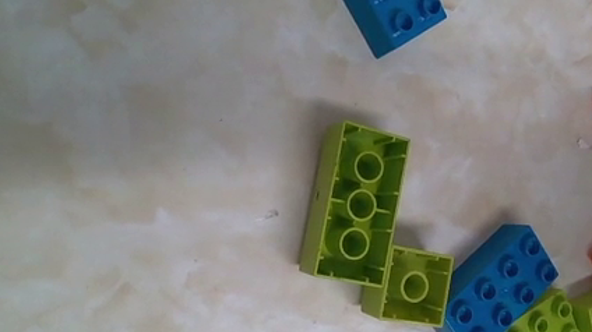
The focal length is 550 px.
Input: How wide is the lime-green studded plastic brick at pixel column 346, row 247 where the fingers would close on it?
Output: About 35 mm.
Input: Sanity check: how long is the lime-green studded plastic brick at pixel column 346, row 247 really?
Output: Somewhere around 63 mm.
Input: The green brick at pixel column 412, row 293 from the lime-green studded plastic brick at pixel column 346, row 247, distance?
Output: About 36 mm.
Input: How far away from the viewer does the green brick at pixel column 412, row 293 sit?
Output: Roughly 238 mm from the viewpoint.
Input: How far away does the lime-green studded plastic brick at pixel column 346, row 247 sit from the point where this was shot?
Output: Close to 229 mm.
